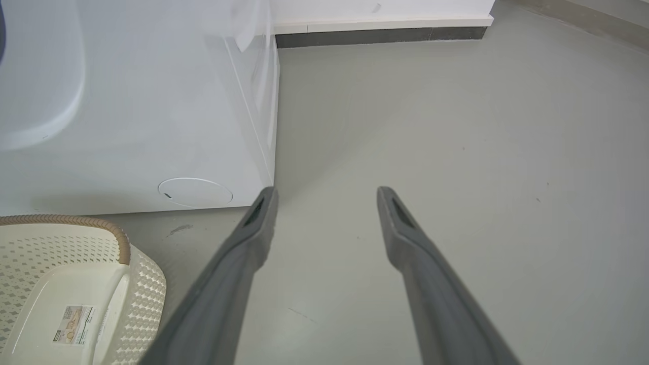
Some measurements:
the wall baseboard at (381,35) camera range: 77.7 centimetres
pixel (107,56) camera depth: 21.0 centimetres
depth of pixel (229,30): 28.2 centimetres
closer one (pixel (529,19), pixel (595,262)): pixel (595,262)
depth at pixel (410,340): 37.1 centimetres
